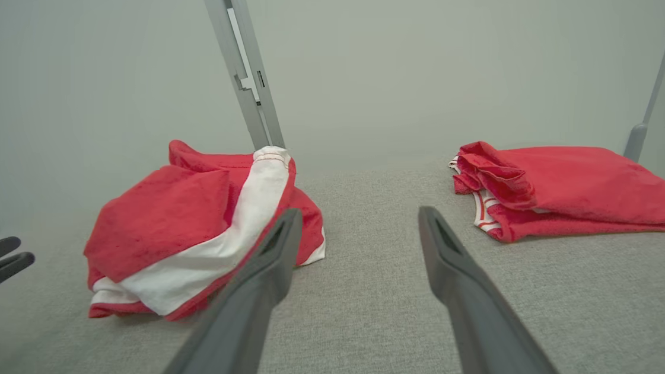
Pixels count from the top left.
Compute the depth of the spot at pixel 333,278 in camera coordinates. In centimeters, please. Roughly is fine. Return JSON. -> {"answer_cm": 26}
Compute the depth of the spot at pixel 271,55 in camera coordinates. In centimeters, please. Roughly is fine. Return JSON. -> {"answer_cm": 67}
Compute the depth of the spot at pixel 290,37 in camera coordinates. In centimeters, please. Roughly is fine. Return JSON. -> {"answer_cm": 65}
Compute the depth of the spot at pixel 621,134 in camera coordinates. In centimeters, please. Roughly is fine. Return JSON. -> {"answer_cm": 73}
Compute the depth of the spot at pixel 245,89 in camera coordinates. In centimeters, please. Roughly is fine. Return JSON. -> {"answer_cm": 71}
